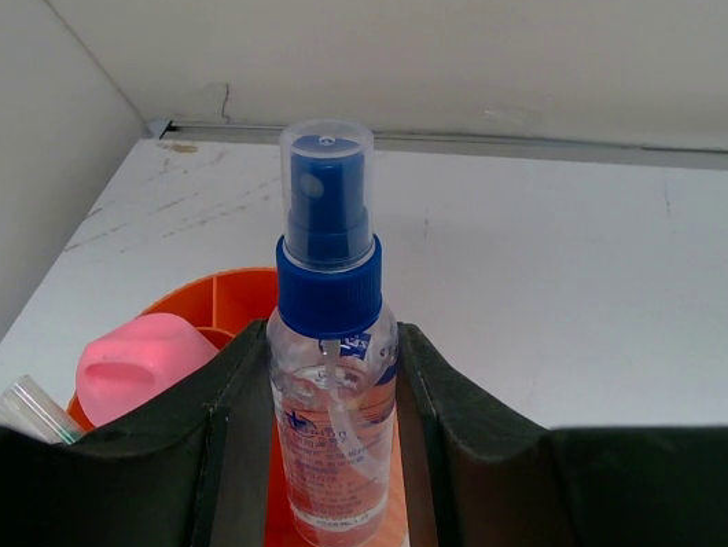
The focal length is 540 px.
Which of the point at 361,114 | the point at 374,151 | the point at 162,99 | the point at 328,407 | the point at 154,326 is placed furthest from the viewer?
the point at 162,99

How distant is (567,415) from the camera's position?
0.892 feet

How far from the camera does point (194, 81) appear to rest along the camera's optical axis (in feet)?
1.534

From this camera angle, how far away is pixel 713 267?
296 millimetres

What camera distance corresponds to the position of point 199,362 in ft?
0.549

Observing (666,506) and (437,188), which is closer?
(666,506)

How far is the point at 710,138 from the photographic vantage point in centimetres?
35.0

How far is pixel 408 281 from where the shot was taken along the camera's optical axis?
339 mm

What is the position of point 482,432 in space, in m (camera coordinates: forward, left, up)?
(0.074, -0.016, -0.022)

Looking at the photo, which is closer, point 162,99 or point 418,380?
point 418,380

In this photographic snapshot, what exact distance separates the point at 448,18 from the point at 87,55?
0.335m

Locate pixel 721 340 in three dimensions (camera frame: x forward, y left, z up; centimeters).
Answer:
(27.3, -18.3, -3.4)

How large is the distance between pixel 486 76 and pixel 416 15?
0.063 meters

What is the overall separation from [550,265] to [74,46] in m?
0.439

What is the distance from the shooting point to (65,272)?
42.1 cm

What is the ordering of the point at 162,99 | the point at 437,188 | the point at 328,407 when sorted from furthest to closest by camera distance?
the point at 162,99 → the point at 437,188 → the point at 328,407

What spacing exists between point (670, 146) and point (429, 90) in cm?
17.0

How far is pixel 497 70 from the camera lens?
14.20 inches

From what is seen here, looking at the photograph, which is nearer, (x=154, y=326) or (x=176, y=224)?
(x=154, y=326)

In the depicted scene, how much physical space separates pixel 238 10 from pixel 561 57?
227 millimetres

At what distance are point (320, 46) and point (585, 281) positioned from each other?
24.6cm

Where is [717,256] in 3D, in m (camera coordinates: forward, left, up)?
(0.298, -0.197, 0.010)

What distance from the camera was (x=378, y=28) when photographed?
361 mm
